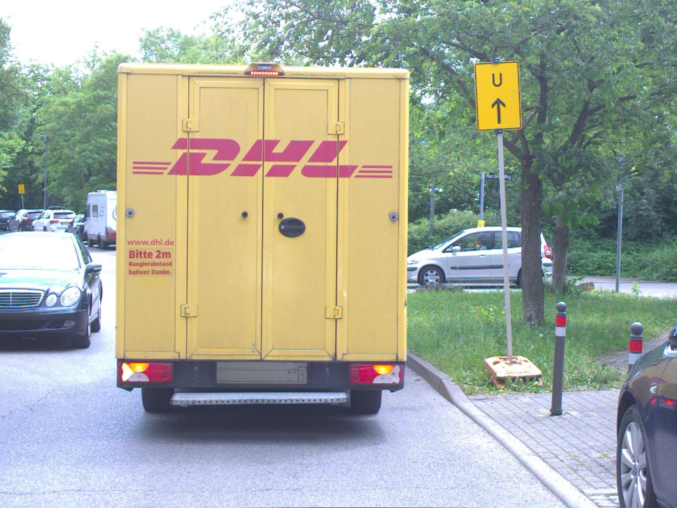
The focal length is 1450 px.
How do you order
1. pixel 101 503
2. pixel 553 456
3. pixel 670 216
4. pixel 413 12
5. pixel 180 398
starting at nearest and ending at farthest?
pixel 101 503
pixel 553 456
pixel 180 398
pixel 413 12
pixel 670 216

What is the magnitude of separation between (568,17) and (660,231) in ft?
84.0

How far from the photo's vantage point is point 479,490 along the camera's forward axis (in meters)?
8.51

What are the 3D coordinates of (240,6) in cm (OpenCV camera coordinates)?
(-134, -339, 1995)

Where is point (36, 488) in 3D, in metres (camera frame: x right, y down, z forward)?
(-1.75, 1.34, 8.40)

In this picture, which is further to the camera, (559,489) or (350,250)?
(350,250)

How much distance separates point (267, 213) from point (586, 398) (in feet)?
12.6

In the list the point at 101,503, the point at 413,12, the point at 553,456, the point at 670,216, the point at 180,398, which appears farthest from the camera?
the point at 670,216

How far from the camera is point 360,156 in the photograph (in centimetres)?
1014

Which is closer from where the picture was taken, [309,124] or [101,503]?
[101,503]

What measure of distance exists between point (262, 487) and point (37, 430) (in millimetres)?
2940

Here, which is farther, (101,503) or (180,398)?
(180,398)

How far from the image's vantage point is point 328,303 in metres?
10.2

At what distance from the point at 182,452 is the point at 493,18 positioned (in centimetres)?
763

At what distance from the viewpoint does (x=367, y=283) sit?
33.3ft

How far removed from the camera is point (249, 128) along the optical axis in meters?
10.1

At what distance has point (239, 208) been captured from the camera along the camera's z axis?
10089 millimetres

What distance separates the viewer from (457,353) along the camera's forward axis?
49.5 feet

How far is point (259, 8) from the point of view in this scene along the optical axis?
59.6 feet

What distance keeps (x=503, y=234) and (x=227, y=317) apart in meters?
26.6

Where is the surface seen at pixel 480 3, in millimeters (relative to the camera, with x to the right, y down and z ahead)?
(1556, -2719, 15818)

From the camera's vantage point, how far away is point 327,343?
1017 centimetres

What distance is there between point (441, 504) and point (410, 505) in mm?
178
